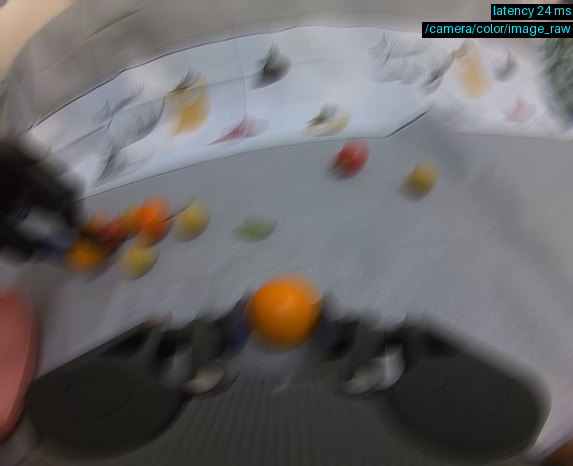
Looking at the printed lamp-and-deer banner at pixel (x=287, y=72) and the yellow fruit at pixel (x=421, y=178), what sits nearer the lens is the yellow fruit.
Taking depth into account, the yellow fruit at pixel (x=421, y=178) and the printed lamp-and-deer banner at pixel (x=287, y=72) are 13.8 inches apart.
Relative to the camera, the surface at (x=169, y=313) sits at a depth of 7.2 inches.
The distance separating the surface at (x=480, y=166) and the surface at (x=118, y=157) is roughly 22.5 inches.
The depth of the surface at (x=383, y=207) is 9.1 inches.
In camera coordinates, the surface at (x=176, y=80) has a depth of 16.8 inches.
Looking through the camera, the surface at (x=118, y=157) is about 16.5 inches away.
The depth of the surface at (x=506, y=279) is 6.0 inches.
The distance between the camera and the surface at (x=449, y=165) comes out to 10.1 inches.
